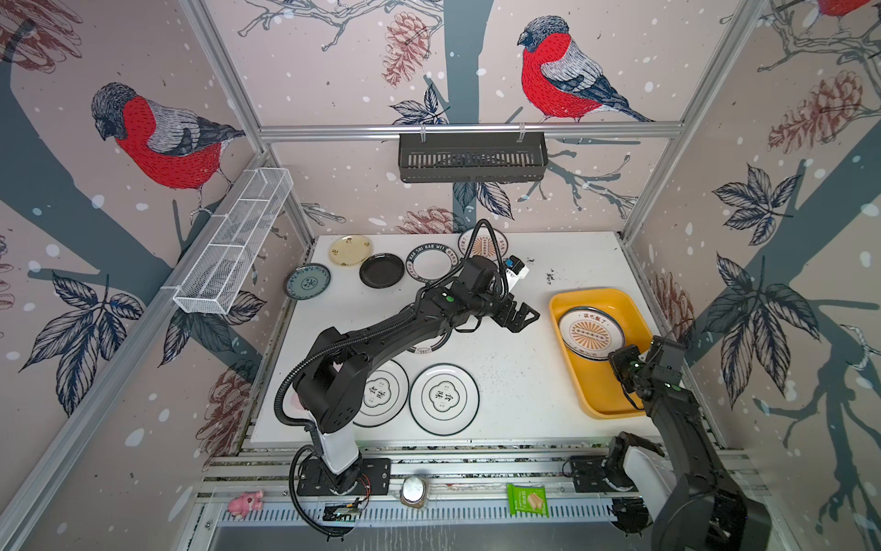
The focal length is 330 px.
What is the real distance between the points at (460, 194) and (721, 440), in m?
0.988
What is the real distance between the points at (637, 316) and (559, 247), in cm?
35.5
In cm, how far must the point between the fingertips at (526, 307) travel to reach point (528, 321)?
6.4
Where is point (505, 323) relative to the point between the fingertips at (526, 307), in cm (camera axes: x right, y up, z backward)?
-6.3, -2.2, 8.8
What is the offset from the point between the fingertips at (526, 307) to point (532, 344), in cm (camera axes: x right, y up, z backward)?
5.2, -12.4, -15.1
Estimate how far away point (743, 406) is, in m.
0.771
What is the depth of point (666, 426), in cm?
55.3
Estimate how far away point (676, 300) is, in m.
0.996
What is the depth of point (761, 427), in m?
0.733
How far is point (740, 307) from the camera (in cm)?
76.5
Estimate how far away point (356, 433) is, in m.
0.799
